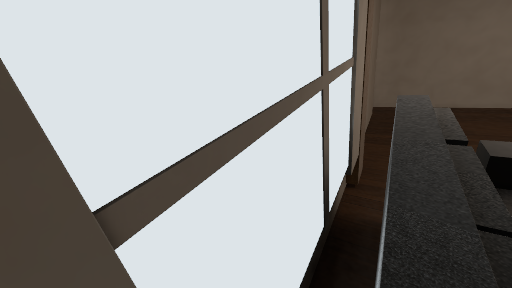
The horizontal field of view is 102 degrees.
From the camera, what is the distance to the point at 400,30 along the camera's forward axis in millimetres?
4194

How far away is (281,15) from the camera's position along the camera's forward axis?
0.601 metres

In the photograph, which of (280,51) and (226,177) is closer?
(226,177)

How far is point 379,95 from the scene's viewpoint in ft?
15.926

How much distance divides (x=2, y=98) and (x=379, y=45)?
554.1cm

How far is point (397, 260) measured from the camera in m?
0.450

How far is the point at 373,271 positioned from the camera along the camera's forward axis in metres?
1.581

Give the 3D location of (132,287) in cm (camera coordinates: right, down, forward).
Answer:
(-16.4, 19.1, 27.9)

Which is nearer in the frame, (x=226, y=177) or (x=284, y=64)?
(x=226, y=177)

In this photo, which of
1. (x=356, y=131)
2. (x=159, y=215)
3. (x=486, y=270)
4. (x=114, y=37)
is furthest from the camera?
(x=356, y=131)

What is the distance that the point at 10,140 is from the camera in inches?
6.94

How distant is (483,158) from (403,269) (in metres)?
1.320

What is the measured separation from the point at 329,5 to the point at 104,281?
119.1cm

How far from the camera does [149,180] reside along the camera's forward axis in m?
0.309

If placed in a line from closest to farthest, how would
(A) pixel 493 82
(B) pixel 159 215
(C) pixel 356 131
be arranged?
(B) pixel 159 215 → (C) pixel 356 131 → (A) pixel 493 82

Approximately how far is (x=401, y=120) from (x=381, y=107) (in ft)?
14.467

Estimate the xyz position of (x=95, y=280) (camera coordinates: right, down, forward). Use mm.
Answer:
(-184, 156, 241)

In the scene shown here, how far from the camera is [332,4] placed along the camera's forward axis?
1.003m

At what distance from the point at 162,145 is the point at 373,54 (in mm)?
4207

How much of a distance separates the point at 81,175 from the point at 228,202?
29.4cm

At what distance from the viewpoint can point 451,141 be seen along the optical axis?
102.6 cm

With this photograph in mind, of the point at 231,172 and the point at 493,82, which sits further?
the point at 493,82

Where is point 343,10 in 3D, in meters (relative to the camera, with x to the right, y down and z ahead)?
(0.496, -0.756, 1.192)
